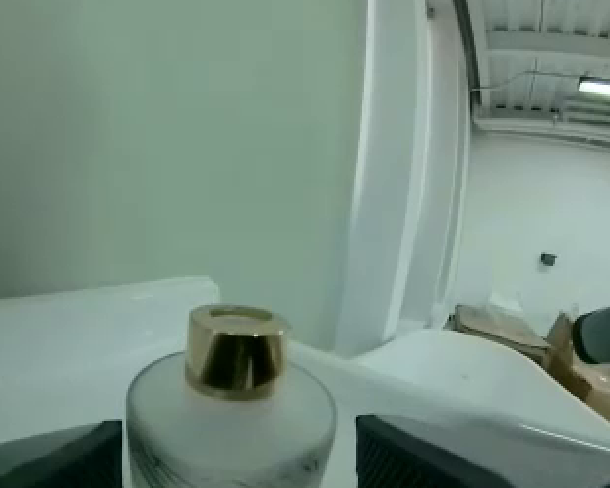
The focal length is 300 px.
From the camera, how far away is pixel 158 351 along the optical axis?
0.244 metres

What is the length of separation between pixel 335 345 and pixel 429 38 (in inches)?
87.98

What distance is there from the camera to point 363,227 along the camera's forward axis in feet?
3.648

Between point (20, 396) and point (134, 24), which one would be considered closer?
point (20, 396)

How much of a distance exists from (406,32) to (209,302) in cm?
124.8

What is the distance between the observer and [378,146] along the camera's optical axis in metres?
1.091

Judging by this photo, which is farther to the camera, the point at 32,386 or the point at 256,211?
the point at 256,211

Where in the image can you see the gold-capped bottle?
(225, 455)

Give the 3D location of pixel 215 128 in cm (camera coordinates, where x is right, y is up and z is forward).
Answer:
(-15.0, 20.5, 49.3)

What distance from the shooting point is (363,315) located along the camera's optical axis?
1103 millimetres

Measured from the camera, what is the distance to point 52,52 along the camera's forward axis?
245 mm

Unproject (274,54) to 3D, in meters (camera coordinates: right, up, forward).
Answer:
(-0.053, 0.422, 0.611)

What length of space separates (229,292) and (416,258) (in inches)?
66.73

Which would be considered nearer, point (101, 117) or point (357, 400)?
point (357, 400)

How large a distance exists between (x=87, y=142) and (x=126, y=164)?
62mm

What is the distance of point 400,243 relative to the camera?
1.061 metres

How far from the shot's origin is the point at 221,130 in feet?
1.659

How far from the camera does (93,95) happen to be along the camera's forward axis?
301 millimetres
